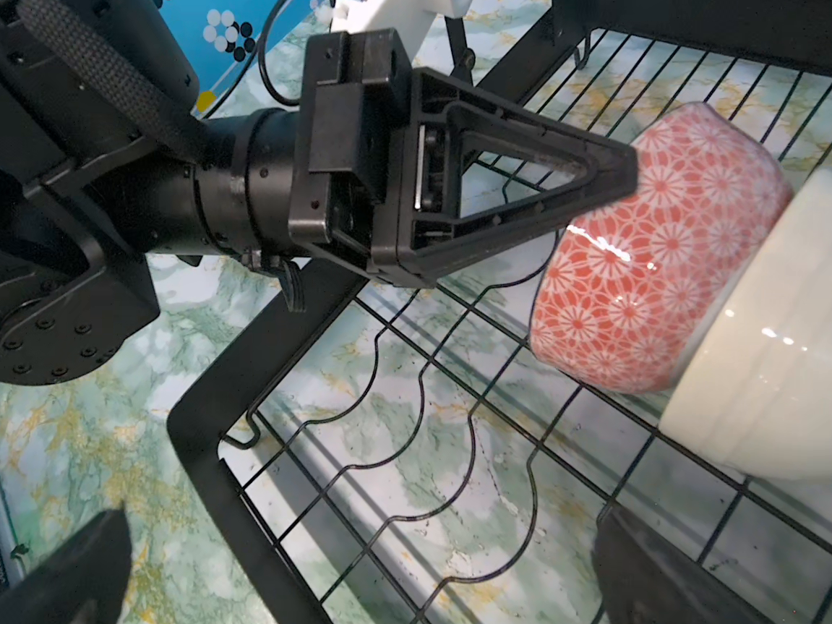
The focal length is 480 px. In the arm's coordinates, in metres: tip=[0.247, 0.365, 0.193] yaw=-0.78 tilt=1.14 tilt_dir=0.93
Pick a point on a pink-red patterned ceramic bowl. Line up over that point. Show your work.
Pink-red patterned ceramic bowl: pixel (647, 265)
Going straight down, the gripper lands at: (462, 611)
Gap right in the picture ≈ 0.092 m
Gap up in the picture ≈ 0.088 m
Picture right, in the arm's axes = (cos(yaw), sin(yaw)) = (cos(-0.78), sin(-0.78)) = (0.711, -0.703)
Picture up, in the arm's axes = (-sin(yaw), cos(yaw)) = (0.703, 0.711)
Move = gap right × picture right + gap up × picture up = 0.092 × (0.711, -0.703) + 0.088 × (0.703, 0.711) = (0.127, -0.002) m
Goal = tip + move = (0.247, 0.365) + (0.127, -0.002) = (0.374, 0.363) m
Length of the move = √(0.127² + (-0.002)²) = 0.127 m
Already lined up (within 0.02 m)? 0.127 ≥ 0.02, so no
